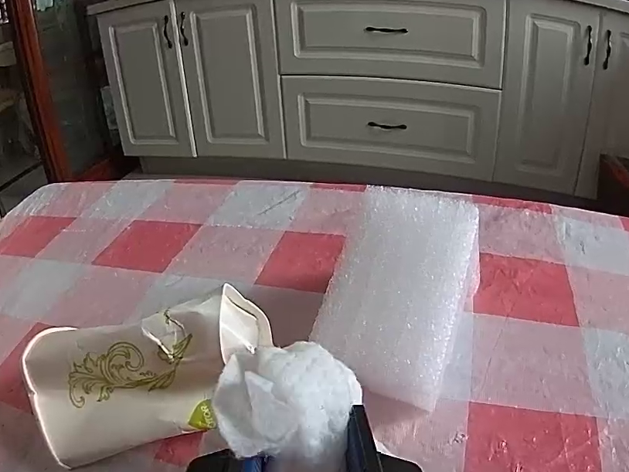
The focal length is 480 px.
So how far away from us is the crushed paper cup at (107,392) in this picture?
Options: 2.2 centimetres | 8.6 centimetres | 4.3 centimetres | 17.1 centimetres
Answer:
17.1 centimetres
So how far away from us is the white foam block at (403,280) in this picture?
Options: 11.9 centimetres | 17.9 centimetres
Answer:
17.9 centimetres
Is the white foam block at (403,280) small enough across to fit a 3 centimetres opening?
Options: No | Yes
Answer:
No
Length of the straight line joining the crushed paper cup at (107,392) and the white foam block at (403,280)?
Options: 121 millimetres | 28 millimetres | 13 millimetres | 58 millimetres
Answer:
121 millimetres
